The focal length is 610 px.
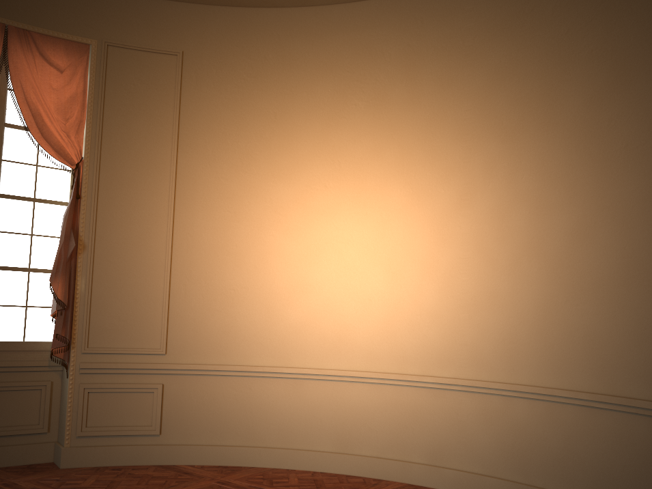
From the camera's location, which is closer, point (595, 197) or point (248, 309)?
point (595, 197)

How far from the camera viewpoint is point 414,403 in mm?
4968

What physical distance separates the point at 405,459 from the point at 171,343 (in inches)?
90.6

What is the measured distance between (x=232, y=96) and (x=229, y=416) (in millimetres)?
2962

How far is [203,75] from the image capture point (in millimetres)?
5817

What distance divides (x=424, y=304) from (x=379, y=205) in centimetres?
97

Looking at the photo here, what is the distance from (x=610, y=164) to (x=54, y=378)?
4877 millimetres

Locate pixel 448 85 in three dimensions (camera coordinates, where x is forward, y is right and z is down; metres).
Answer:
(5.17, 1.04, -1.35)

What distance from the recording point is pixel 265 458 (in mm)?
5317

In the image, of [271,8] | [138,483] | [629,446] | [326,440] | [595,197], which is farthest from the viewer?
[271,8]

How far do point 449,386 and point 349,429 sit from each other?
1.00 m

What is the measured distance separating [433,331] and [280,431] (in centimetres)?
166

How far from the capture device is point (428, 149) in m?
5.20

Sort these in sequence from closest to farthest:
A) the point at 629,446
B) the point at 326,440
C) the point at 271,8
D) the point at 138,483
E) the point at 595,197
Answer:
the point at 629,446 < the point at 595,197 < the point at 138,483 < the point at 326,440 < the point at 271,8

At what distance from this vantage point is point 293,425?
534 centimetres

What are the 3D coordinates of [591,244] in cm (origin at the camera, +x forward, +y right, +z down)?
(411, 183, 0)

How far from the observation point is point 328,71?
224 inches

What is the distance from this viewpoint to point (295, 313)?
18.0 feet

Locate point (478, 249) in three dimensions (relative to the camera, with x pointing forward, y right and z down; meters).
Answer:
(4.81, 1.23, 0.04)

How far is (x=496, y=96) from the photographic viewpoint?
16.0ft

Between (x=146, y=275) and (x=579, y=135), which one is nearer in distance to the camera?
(x=579, y=135)

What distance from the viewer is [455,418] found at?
475cm

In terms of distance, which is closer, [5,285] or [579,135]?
[579,135]
